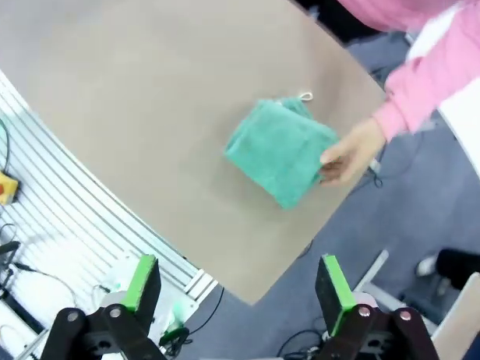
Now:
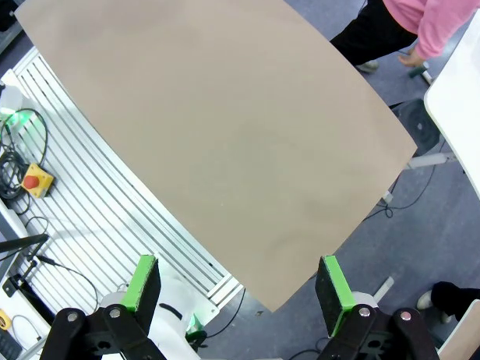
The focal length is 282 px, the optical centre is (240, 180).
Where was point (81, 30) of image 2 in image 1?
[29, 27]
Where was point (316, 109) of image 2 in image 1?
[283, 81]
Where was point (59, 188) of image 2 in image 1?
[26, 192]
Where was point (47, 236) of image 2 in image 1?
[18, 243]
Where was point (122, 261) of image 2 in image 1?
[95, 262]
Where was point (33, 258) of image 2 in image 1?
[8, 266]
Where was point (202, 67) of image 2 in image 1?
[153, 48]
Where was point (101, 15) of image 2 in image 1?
[48, 9]
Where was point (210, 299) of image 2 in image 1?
[187, 294]
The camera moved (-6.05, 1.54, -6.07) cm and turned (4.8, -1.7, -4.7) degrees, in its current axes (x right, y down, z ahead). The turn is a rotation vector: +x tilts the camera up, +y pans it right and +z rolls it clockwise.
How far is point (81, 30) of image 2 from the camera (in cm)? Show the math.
Match in image 1: (29, 27)
Lens distortion: too large to triangulate
Depth by eye ~ 60.4 cm
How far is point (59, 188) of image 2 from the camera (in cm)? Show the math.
Match in image 1: (26, 192)
Lens distortion: too large to triangulate
Depth by eye ~ 70.9 cm
